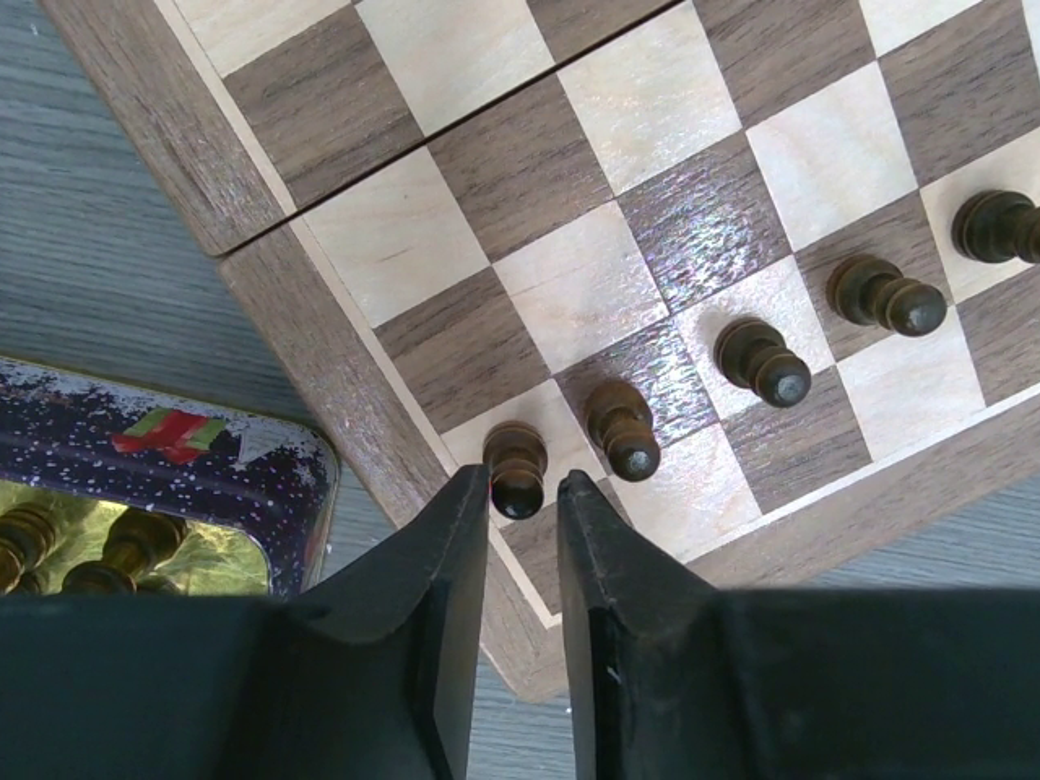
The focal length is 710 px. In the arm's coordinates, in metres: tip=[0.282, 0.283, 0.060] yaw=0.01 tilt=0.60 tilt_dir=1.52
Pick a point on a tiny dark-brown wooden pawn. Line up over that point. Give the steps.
Tiny dark-brown wooden pawn: pixel (619, 423)
Spot straight below the gripper: (518, 483)
Error right in the picture ≈ 0.022 m
Error up in the picture ≈ 0.012 m
Picture right, in the arm's axes = (cos(yaw), sin(yaw)) = (cos(0.01), sin(0.01)) = (1.000, 0.010)
Picture up, in the arm's axes = (-sin(yaw), cos(yaw)) = (-0.010, 1.000)
Move = error right × picture right + error up × picture up = 0.022 × (1.000, 0.010) + 0.012 × (-0.010, 1.000) = (0.022, 0.012) m
New position = tip + move = (0.282, 0.283) + (0.022, 0.012) = (0.304, 0.295) m
Length of the move = √(0.022² + 0.012²) = 0.025 m
Lined up to begin with (within 0.02 m)? 0.025 ≥ 0.02, so no
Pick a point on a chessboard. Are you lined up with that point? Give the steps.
Chessboard: pixel (767, 138)
Spot straight below the gripper: (518, 483)
Error right in the picture ≈ 0.055 m
Error up in the picture ≈ 0.070 m
Picture right, in the arm's axes = (cos(yaw), sin(yaw)) = (cos(0.01), sin(0.01)) = (1.000, 0.010)
Picture up, in the arm's axes = (-sin(yaw), cos(yaw)) = (-0.010, 1.000)
Move = error right × picture right + error up × picture up = 0.055 × (1.000, 0.010) + 0.070 × (-0.010, 1.000) = (0.054, 0.071) m
New position = tip + move = (0.282, 0.283) + (0.054, 0.071) = (0.336, 0.354) m
Length of the move = √(0.054² + 0.071²) = 0.089 m
Lined up (within 0.02 m)? 0.089 ≥ 0.02, so no
